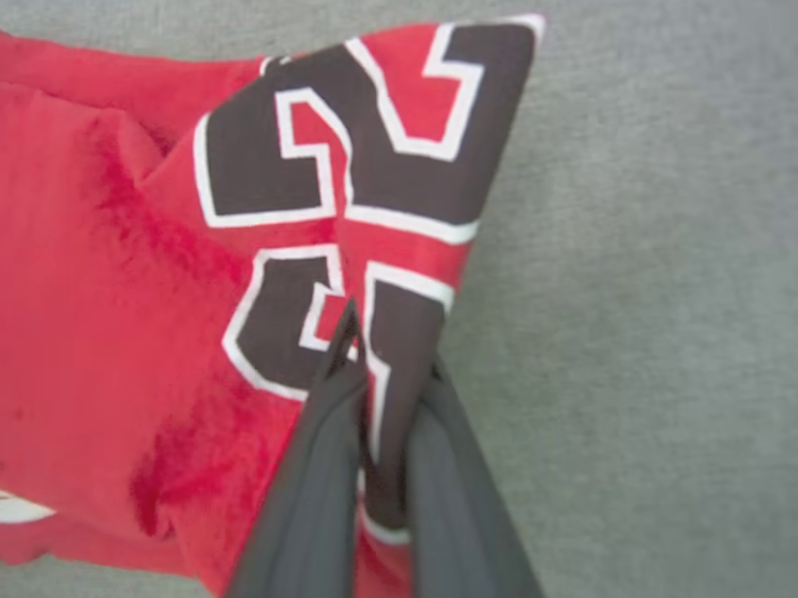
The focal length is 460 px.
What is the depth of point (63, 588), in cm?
15.6
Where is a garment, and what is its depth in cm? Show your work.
Location: (130, 216)
Endpoints: (121, 565), (170, 61)
Size in the image = √((170 − 121)² + (565 − 61)²) = 506 px
Physical size ≈ 16.5 cm
Distance from the camera = focal length × physical size / size in the image = 460 × 16.5 / 506 = 15.0 cm
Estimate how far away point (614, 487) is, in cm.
12.4
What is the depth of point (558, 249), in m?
0.131
